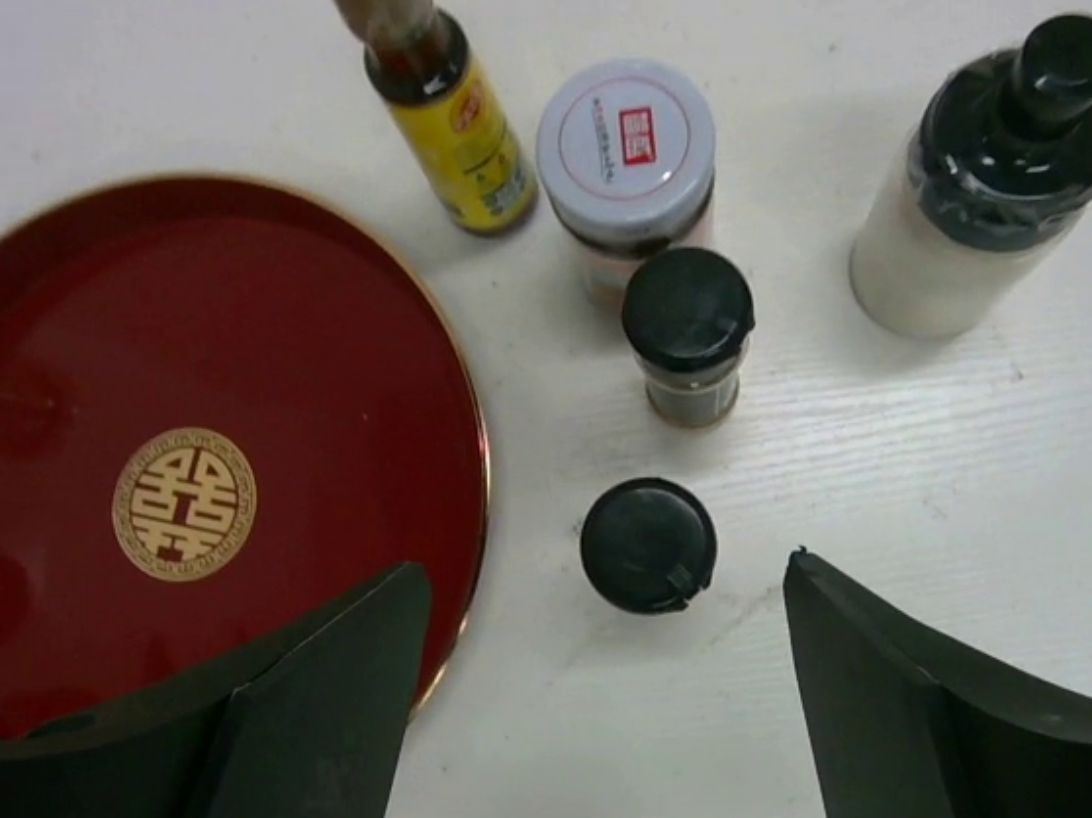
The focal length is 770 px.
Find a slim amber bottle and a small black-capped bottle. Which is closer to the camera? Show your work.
Slim amber bottle: at (423, 69), depth ~ 25.1 cm
Small black-capped bottle: at (1006, 161), depth ~ 22.7 cm
Comparison: 22.7 < 25.1
Closer to the camera: small black-capped bottle
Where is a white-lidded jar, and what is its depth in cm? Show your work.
Pixel: (629, 137)
Edges: (554, 209), (714, 144)
Size in the image = sqrt((714 - 554)**2 + (209 - 144)**2) = 173 px
Physical size ~ 5.7 cm
Depth = focal length * physical size / size in the image = 770 * 5.7 / 173 = 25.4 cm
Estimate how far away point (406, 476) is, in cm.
34.4
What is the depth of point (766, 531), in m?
0.330
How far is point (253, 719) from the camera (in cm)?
8.2
